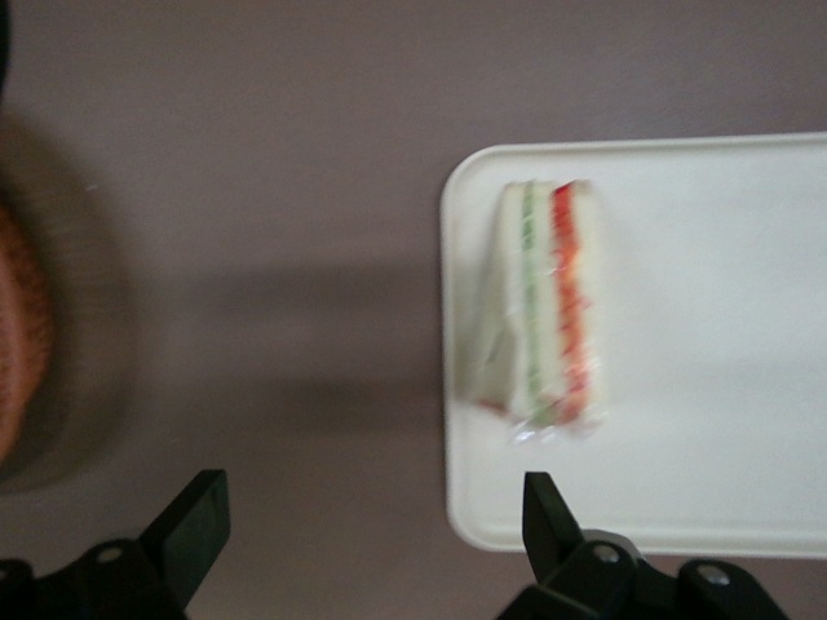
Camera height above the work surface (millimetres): 314
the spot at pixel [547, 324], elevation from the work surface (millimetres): 68
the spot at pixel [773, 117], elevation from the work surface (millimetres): 0
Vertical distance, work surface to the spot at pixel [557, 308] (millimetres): 62
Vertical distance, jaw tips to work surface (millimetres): 167
